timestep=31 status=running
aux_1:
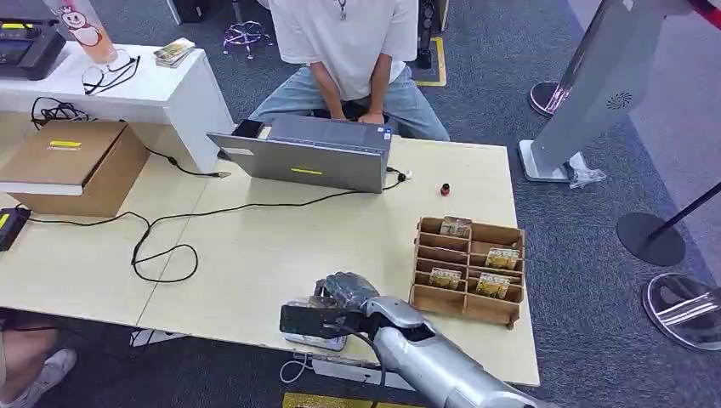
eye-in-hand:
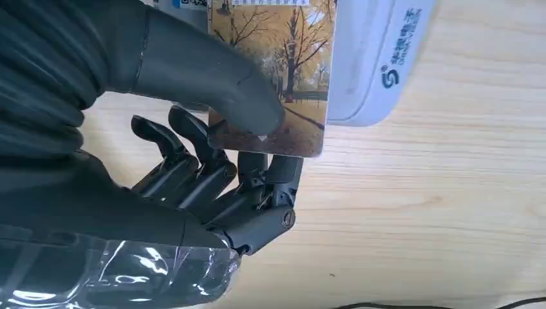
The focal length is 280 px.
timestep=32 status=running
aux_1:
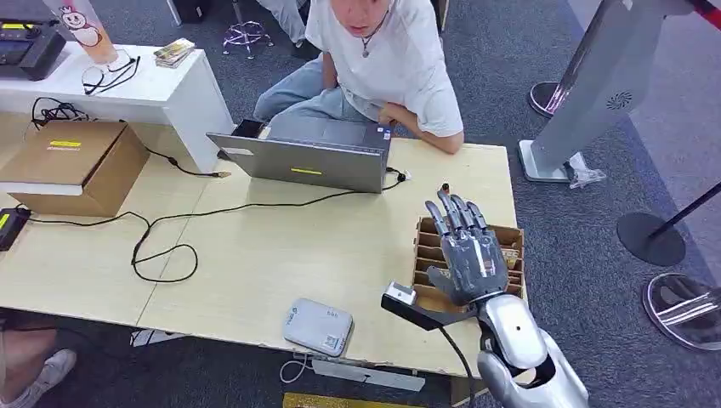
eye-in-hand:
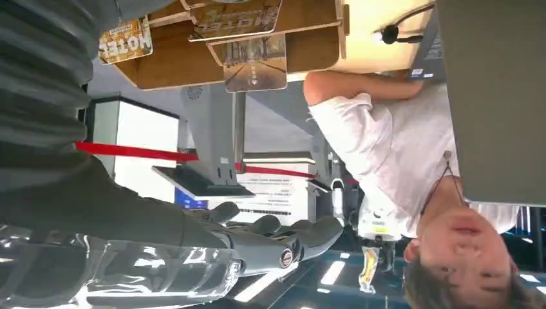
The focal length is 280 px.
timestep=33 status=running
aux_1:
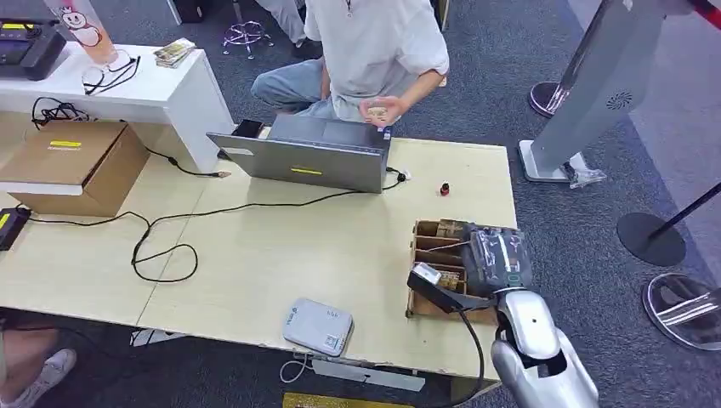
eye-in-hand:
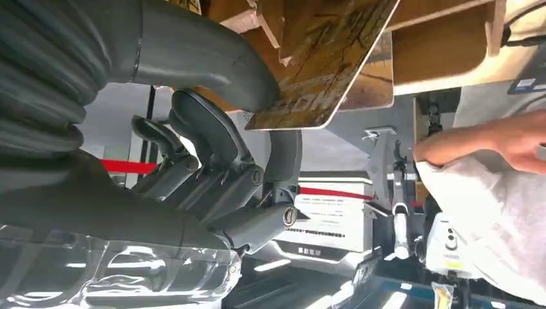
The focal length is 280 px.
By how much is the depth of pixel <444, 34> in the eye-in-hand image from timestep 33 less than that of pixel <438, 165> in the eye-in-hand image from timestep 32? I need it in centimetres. 42 centimeters
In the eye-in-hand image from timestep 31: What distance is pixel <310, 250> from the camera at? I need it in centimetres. 27 centimeters
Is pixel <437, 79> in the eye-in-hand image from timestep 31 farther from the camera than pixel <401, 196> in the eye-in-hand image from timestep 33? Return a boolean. false
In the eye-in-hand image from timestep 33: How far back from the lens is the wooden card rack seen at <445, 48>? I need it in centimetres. 14 centimeters
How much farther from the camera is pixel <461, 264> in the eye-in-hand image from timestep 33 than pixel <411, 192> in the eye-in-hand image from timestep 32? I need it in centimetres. 105 centimeters
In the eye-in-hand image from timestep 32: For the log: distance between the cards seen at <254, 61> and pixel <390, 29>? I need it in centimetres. 26 centimeters
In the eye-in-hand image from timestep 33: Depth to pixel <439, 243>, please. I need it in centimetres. 169 centimeters
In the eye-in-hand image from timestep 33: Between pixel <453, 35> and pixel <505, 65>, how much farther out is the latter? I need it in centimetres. 24 centimeters
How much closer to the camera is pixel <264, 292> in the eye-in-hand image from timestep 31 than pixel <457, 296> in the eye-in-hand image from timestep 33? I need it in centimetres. 138 centimeters
